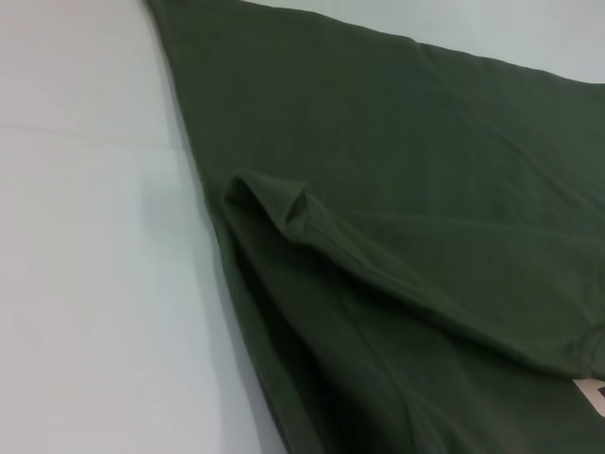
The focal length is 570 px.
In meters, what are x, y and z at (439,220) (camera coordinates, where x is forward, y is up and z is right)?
(0.340, 0.005, 0.084)

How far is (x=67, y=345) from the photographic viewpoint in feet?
0.674

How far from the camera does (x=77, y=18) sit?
34.7 centimetres

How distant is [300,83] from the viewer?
1.281ft

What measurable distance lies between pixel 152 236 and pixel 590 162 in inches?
15.09

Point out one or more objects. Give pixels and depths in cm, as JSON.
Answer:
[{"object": "small bunched pucker", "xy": [275, 199], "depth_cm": 27.7}]

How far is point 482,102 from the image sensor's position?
482 mm

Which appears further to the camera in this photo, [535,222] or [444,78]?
[444,78]

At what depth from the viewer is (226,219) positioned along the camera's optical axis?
0.897 ft

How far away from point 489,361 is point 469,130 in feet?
0.708

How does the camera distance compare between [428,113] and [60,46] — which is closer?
[60,46]

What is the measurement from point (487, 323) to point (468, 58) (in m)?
0.324

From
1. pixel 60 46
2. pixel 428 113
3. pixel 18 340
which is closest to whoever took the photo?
pixel 18 340

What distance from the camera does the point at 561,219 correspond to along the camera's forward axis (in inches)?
15.59

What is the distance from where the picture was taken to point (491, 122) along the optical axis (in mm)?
462

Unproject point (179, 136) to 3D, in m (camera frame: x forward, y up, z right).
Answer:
(0.307, 0.050, -0.062)

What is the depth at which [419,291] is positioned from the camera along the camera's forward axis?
0.282m

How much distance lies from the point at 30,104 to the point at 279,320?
0.161 m
